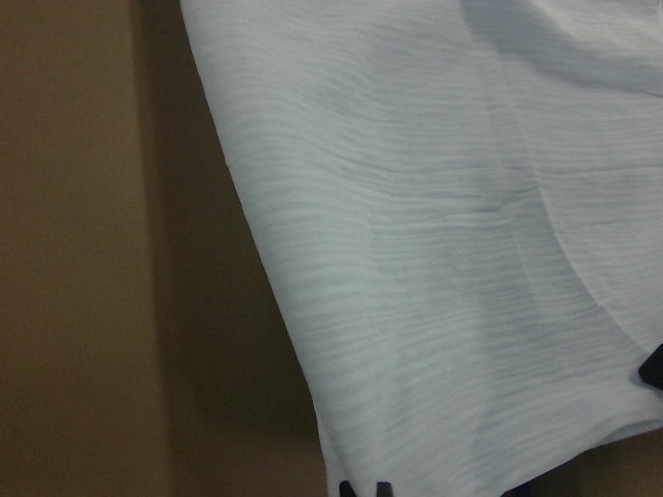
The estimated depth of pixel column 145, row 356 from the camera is 7.7 in.
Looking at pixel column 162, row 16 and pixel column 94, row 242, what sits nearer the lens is pixel column 94, row 242.
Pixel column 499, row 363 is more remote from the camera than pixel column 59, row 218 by 1.8 in.
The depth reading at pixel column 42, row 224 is 7.6 in.
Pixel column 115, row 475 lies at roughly 7.2 in from the camera.
